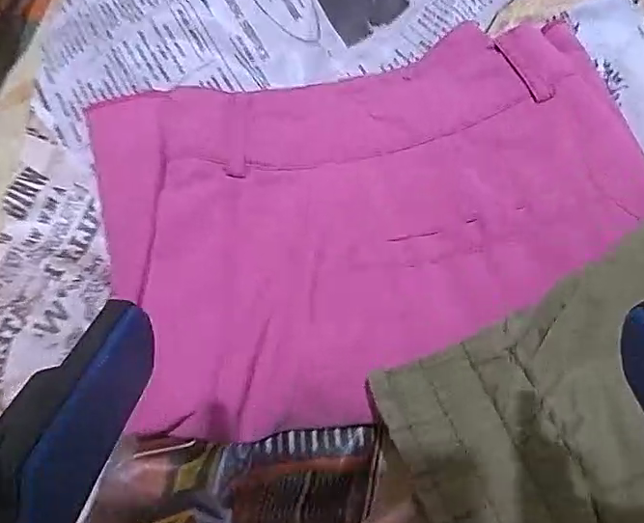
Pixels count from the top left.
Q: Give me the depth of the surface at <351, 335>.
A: 9 in or so.
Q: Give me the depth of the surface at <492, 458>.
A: 7 in or so.
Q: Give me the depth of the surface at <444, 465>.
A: 7 in or so.
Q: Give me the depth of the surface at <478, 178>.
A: 10 in or so.
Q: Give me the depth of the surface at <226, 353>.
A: 9 in or so.
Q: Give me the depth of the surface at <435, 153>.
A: 10 in or so.
